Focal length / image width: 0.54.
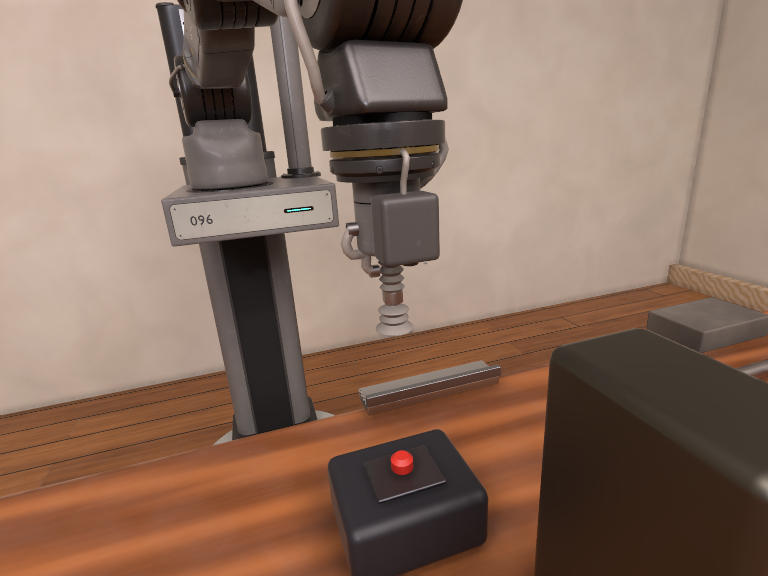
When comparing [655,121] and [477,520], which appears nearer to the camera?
[477,520]

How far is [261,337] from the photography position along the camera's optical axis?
1.111 meters

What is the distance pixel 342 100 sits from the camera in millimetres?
213

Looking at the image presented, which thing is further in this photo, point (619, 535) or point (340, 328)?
point (340, 328)

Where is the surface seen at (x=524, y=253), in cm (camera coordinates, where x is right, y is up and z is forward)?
(79.9, 19.6, 242.3)

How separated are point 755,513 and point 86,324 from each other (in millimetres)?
2205

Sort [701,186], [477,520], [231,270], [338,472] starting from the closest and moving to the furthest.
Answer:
[477,520] < [338,472] < [231,270] < [701,186]

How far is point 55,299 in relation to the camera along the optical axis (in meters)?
1.770

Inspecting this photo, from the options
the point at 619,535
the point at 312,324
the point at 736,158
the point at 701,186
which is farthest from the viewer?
the point at 701,186

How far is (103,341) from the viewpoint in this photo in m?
1.875

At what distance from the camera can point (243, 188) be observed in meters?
0.761

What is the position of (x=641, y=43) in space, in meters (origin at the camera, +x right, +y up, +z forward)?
(1.364, 1.295, 2.255)

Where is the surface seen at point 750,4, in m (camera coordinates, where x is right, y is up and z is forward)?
(1.909, 1.477, 2.218)

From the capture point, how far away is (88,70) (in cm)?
158.1

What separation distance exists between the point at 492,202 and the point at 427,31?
7.031 ft

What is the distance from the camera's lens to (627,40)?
222.5cm

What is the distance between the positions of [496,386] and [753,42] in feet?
9.423

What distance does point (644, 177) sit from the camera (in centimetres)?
252.5

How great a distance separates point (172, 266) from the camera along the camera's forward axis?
1.871 meters

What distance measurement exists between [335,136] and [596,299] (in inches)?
109.07

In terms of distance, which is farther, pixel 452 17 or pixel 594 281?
pixel 594 281

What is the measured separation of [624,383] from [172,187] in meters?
1.939

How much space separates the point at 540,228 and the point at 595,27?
1.028 metres
